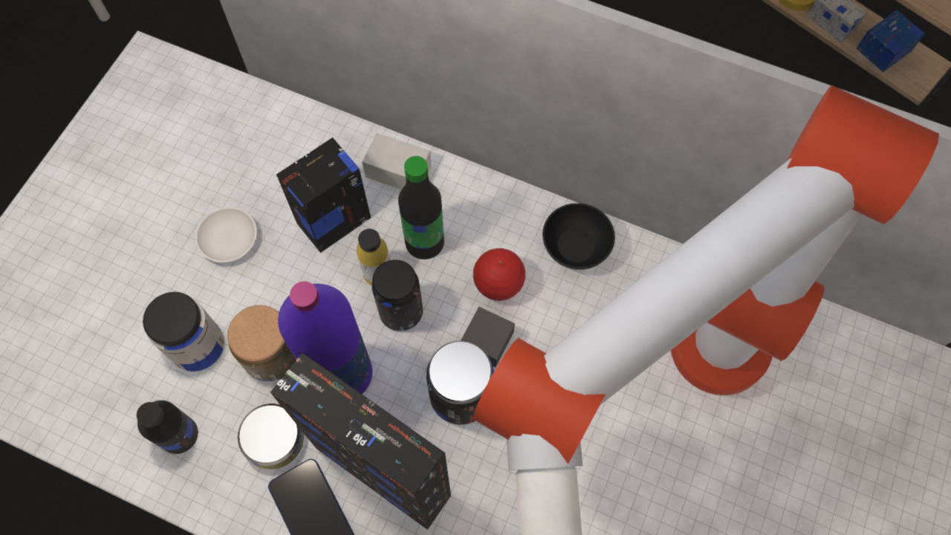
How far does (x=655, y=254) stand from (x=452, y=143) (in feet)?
2.074

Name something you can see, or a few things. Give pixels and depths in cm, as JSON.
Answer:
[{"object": "box", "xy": [391, 160], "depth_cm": 132.6}]

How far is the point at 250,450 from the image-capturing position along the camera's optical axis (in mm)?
1166

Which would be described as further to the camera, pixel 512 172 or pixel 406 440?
pixel 512 172

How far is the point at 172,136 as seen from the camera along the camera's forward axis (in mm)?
1397

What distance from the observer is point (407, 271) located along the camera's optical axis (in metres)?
1.172

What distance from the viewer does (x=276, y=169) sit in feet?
4.508

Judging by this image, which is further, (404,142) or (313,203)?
(404,142)

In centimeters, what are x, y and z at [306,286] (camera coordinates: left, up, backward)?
(18.7, -2.1, -96.2)

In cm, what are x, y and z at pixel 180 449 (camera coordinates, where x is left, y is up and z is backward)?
(40.1, -24.8, -118.4)

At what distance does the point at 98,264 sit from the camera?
1309 mm

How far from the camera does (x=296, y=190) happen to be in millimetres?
1184

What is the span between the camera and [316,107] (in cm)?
142.0

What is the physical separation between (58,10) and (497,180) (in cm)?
160.0

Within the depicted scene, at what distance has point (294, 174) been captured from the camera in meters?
1.193

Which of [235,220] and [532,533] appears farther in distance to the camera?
[235,220]

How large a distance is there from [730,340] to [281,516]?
24.99 inches

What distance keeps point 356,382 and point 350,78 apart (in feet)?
2.599
